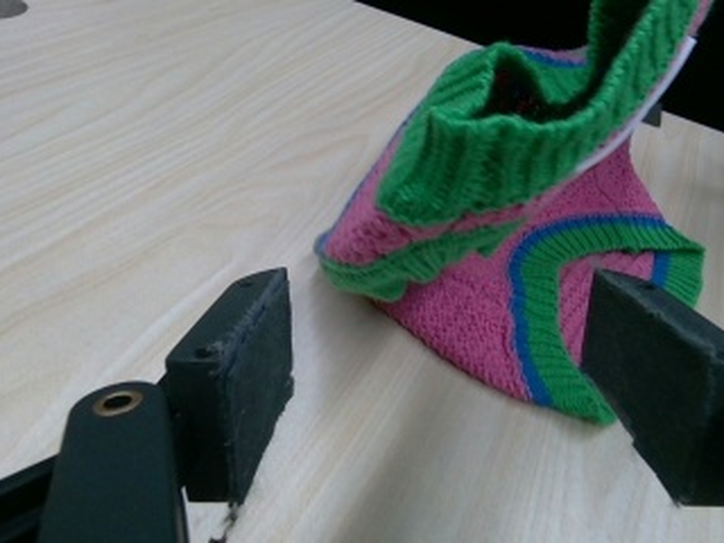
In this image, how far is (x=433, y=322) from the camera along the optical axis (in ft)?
0.62

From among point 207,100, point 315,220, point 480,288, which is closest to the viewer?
point 480,288

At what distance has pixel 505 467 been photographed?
0.517 feet

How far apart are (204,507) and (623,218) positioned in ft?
0.72

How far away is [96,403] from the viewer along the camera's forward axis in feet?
0.22

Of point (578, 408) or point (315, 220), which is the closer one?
point (578, 408)

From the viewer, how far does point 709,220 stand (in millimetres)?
280

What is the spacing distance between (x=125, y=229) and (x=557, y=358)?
183mm

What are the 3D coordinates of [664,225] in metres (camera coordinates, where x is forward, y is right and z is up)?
(0.239, 0.154, 0.024)

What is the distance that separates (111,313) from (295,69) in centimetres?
22.9

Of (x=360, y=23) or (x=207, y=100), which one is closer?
(x=207, y=100)

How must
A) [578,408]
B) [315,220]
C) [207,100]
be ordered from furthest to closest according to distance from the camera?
1. [207,100]
2. [315,220]
3. [578,408]

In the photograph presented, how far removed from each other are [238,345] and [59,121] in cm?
24.6

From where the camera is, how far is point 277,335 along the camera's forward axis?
0.307 feet

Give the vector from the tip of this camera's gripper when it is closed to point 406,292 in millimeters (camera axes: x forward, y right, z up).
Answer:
(81, 0, -1)

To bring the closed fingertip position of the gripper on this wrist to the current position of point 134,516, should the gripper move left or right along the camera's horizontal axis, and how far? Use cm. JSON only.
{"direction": "left", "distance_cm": 4.0}

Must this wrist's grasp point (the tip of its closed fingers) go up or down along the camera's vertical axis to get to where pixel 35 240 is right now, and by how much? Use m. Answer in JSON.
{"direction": "up", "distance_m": 0.020}

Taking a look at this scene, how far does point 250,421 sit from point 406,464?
90mm

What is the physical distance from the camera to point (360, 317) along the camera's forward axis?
19.5 centimetres

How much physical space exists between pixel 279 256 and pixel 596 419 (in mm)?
140

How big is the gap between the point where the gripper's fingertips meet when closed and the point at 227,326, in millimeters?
52

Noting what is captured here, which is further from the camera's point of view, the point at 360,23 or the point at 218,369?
the point at 360,23

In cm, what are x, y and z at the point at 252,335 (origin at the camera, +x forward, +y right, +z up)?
(8.0, -1.7, -1.0)

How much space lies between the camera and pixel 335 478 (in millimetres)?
149

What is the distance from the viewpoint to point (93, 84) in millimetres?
292

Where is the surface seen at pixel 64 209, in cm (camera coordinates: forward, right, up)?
(21.6, -12.5, 2.6)

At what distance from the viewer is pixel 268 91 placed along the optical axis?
0.32 metres
